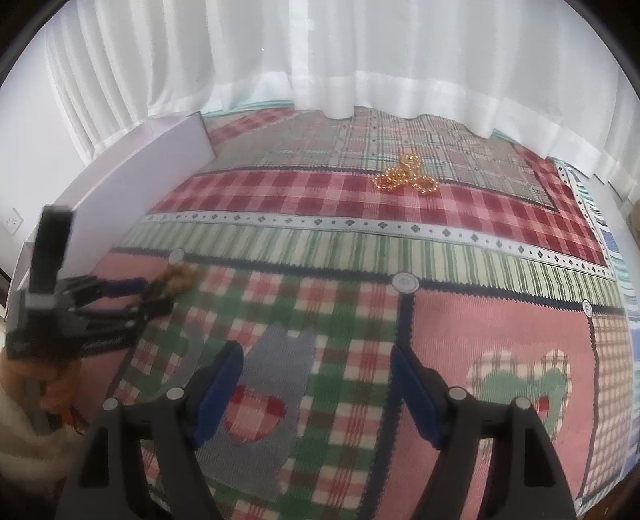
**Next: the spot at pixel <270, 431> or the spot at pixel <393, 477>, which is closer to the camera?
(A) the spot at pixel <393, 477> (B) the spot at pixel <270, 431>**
A

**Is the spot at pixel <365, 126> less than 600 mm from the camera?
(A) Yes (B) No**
A

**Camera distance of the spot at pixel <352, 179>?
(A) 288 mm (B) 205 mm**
A

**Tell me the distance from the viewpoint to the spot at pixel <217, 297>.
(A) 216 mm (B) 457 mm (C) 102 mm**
A

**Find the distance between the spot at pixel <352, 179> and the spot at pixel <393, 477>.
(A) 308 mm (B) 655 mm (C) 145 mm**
A

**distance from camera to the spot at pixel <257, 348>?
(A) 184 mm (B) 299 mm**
A

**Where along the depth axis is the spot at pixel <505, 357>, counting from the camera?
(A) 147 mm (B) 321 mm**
A

